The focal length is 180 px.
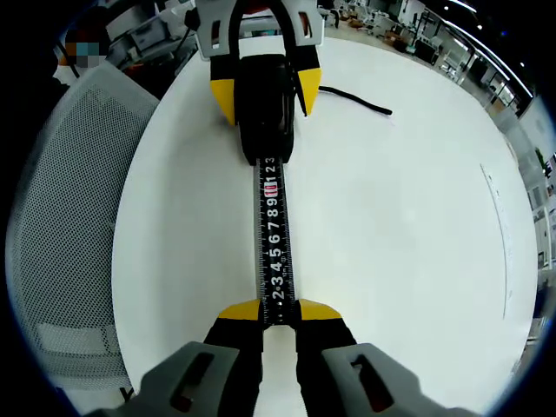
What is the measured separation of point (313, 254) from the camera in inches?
5.45

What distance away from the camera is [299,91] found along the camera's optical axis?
0.436ft

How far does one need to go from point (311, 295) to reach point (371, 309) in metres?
0.053

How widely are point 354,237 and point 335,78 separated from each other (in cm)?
24.7

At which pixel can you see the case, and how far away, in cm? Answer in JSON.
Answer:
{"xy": [265, 108], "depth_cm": 11.5}

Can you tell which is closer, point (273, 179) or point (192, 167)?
point (273, 179)

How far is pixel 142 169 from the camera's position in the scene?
16.9cm

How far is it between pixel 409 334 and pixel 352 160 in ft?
0.592

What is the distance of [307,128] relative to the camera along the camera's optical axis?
7.11 inches

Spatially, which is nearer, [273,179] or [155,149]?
[273,179]

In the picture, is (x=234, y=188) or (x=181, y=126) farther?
(x=181, y=126)

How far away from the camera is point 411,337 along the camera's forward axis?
11.0 cm

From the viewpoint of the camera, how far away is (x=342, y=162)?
166mm

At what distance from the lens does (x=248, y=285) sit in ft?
0.430

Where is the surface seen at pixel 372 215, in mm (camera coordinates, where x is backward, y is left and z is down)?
(-148, -80, 0)

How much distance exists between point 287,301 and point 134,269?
0.150m

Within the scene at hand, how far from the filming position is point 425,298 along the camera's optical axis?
0.398ft

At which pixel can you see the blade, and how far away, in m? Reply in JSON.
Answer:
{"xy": [275, 244], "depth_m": 0.128}

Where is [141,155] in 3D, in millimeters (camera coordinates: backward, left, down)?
(-177, 181, -77)
